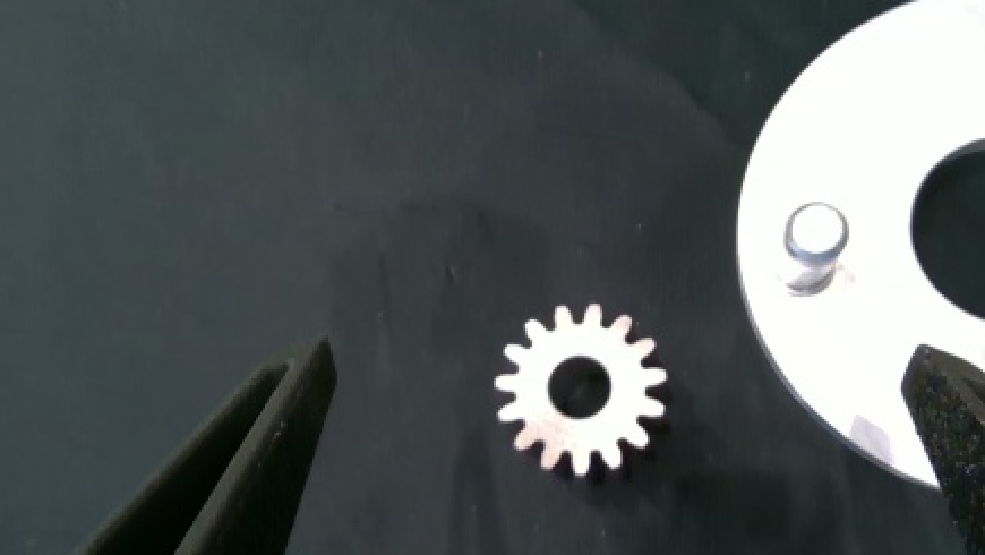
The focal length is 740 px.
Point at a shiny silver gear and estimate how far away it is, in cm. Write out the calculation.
Location: (576, 438)
Edge pixels: (577, 323), (586, 473)
Span in pixels = sqrt((586 - 577)^2 + (473 - 323)^2) = 150 px
Actual span ≈ 3.7 cm
Distance from the camera = focal length * actual span / span in pixels = 740 * 3.7 / 150 = 18.3 cm
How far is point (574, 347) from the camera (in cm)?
18.1
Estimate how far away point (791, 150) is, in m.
0.195
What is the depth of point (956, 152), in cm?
19.2
